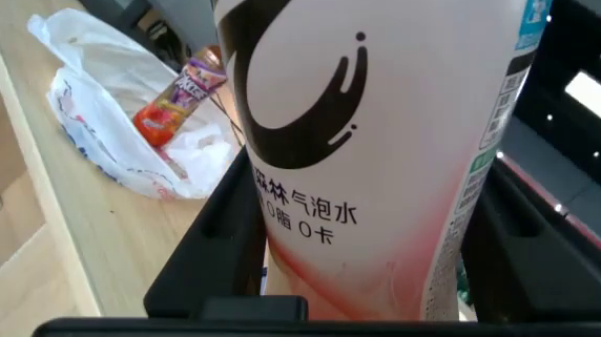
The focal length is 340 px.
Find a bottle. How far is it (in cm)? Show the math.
Location: (159, 120)
Edge pixels: (171, 83), (195, 107)
Span in pixels = √((195 - 171)² + (107 - 83)²) = 34 px
True span ≈ 4.9 cm
Depth = focal length × true span / span in pixels = 340 × 4.9 / 34 = 49.0 cm
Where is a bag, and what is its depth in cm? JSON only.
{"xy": [111, 78], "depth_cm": 54.9}
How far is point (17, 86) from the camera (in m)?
0.415
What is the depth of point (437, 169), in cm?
6.4
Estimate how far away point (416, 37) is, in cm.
5.1
